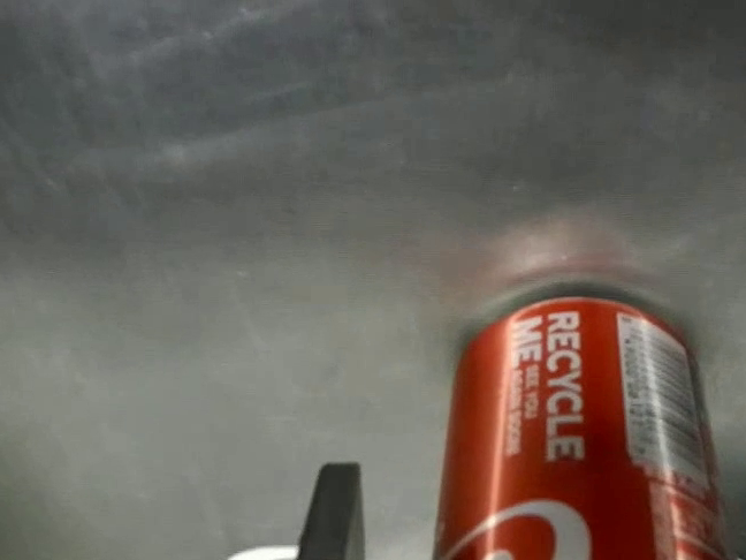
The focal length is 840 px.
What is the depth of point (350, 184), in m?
0.168
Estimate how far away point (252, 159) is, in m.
0.165
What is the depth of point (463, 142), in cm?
16.0
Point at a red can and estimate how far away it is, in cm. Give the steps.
Pixel: (583, 452)
Edges: (439, 501), (716, 476)
Apparent span = sqrt((716 - 439)^2 + (501 - 476)^2) = 278 px
Physical span ≈ 5.1 cm
Distance = focal length * physical span / apparent span = 840 * 5.1 / 278 = 15.4 cm
